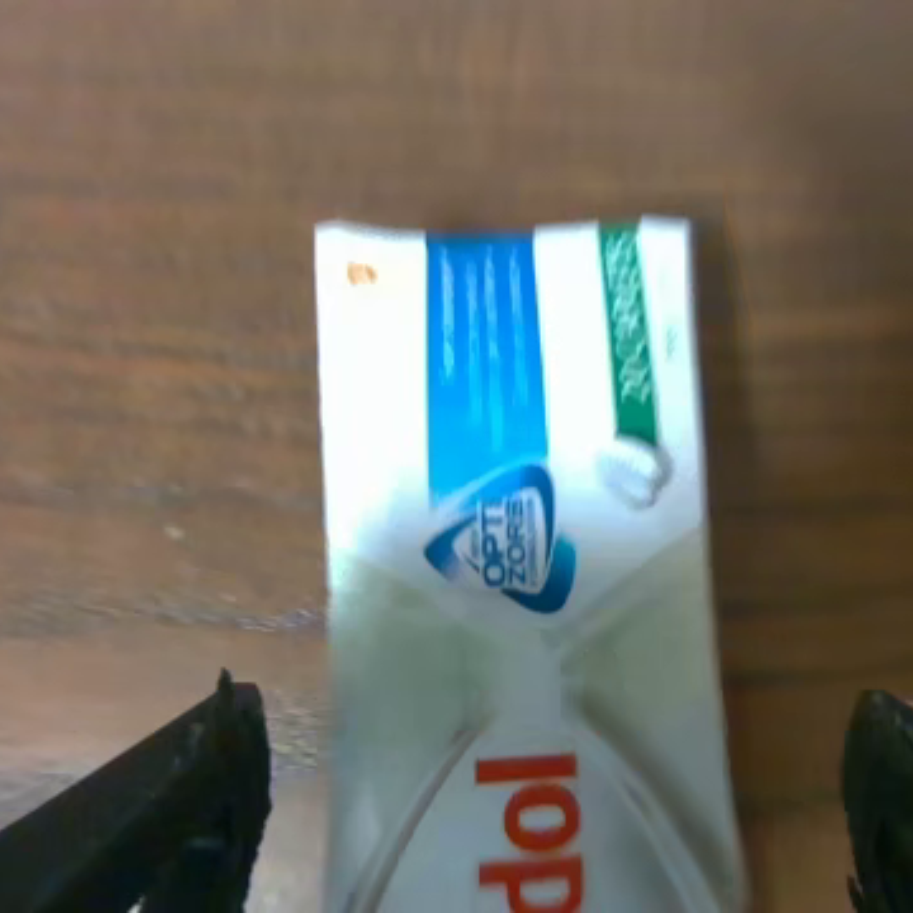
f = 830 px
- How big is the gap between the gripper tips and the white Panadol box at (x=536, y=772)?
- That's about 0.1 inches.
